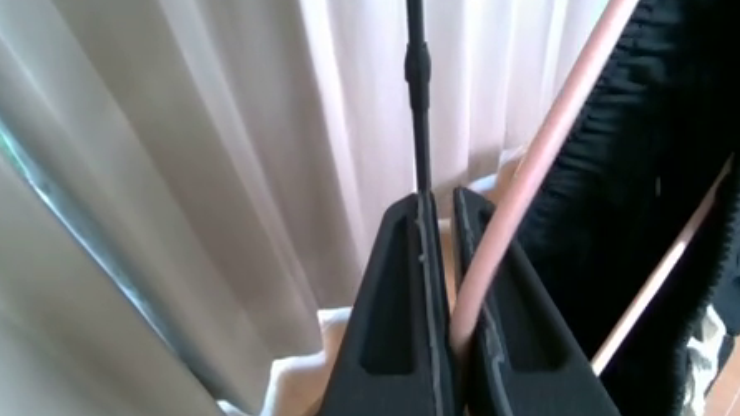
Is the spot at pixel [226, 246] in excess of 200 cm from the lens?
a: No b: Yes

a

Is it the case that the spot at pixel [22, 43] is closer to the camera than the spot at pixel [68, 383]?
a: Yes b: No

a

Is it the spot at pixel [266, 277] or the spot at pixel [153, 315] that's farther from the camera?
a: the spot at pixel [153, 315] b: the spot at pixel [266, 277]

b

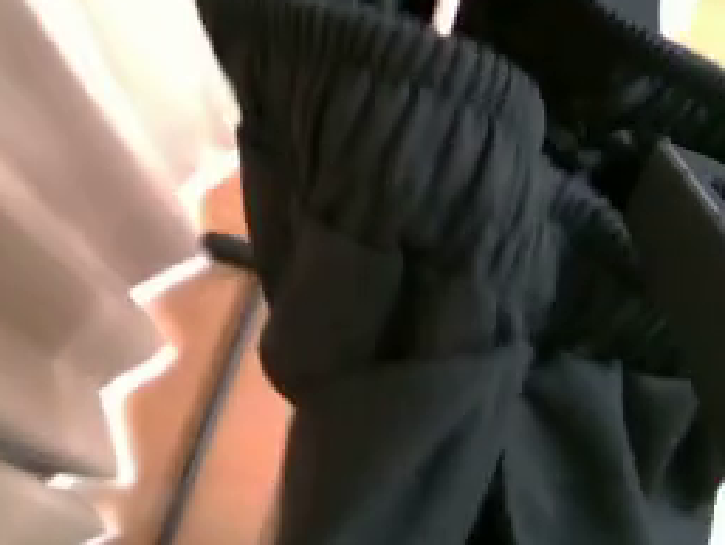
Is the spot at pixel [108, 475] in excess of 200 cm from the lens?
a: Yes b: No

b

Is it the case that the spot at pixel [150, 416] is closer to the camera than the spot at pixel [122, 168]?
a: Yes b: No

b

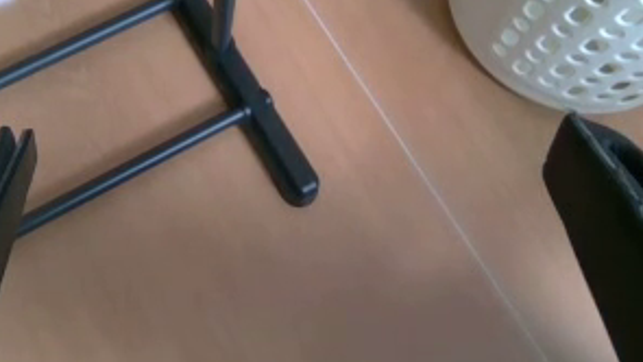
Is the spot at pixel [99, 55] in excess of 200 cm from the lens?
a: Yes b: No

b

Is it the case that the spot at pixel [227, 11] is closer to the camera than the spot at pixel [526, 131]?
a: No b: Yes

b

